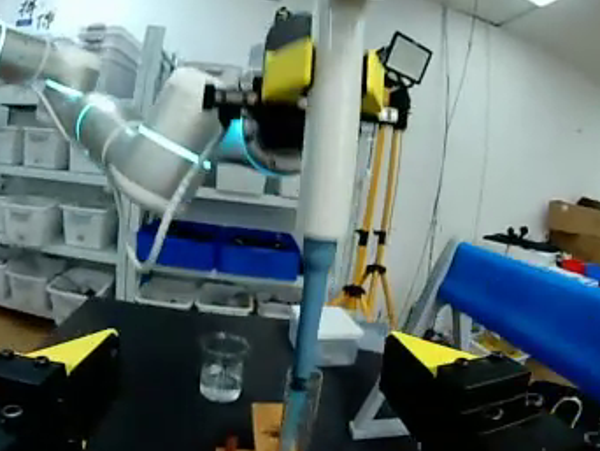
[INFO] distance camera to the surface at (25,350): 1.5 m
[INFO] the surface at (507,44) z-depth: 2.6 m
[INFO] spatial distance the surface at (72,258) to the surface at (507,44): 3.8 m
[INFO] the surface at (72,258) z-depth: 2.1 m
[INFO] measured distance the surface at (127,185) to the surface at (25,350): 1.8 m
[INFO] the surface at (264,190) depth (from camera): 1.8 m
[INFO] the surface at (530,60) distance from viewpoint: 2.7 m
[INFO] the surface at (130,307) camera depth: 0.7 m
